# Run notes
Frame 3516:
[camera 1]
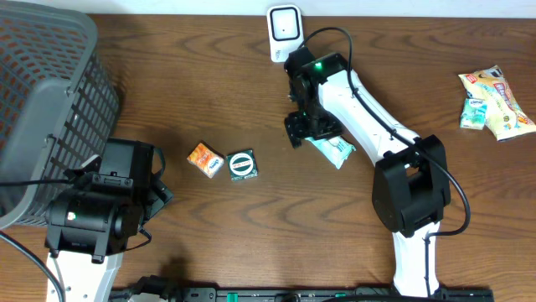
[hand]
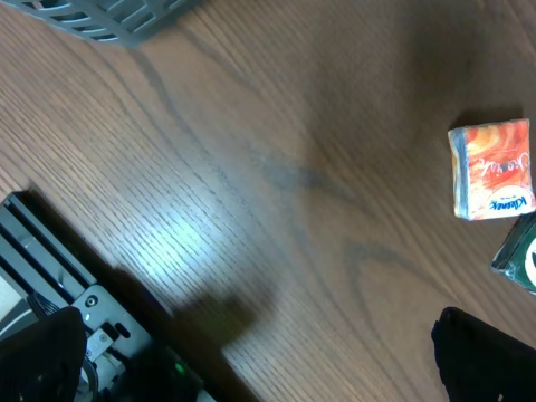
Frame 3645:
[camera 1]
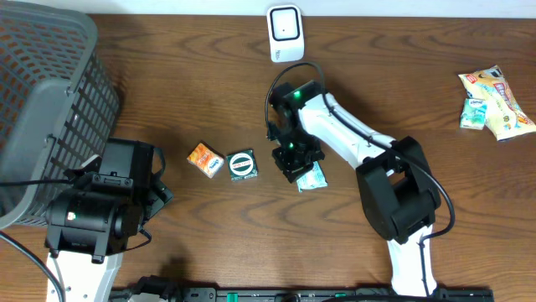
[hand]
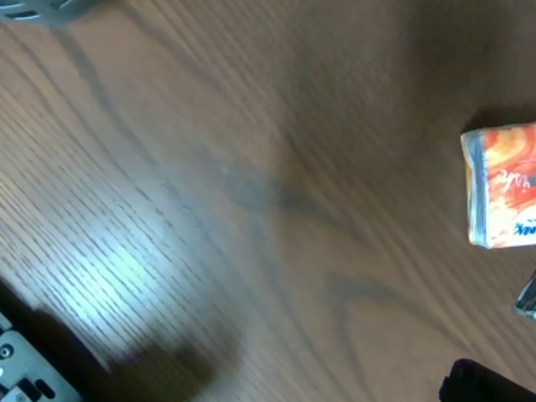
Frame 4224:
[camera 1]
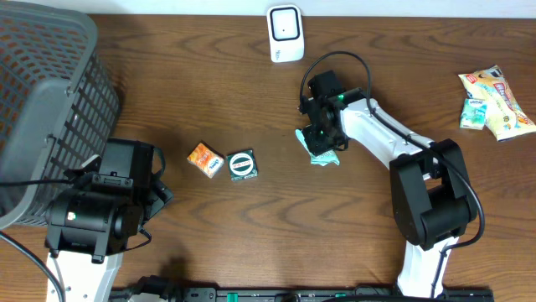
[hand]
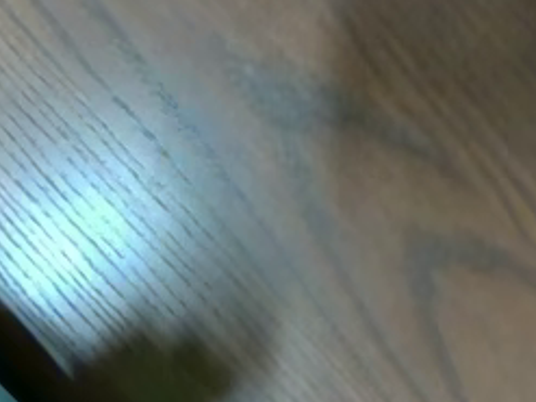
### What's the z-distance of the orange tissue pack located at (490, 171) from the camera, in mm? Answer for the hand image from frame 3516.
278

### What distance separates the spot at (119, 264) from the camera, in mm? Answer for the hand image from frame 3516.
318

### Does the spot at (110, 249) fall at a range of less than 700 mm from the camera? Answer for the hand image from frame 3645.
Yes.

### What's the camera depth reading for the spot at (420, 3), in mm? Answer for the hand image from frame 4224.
304

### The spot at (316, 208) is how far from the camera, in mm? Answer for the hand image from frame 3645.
316

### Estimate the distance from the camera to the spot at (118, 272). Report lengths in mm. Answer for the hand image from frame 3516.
318

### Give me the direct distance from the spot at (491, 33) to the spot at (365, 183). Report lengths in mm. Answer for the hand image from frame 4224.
85

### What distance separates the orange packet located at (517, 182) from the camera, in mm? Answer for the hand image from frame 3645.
292

